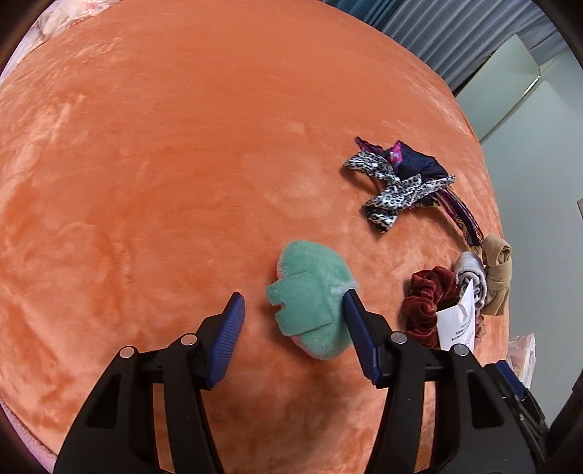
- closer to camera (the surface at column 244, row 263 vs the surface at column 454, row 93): the surface at column 244, row 263
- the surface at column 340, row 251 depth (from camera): 16.7 centimetres
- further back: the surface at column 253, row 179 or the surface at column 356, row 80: the surface at column 356, row 80
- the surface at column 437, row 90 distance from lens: 58.3 centimetres
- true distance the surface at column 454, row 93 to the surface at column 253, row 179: 209.9 centimetres
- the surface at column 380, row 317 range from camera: 9.0 centimetres
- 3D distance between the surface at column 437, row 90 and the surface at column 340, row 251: 86.8 centimetres
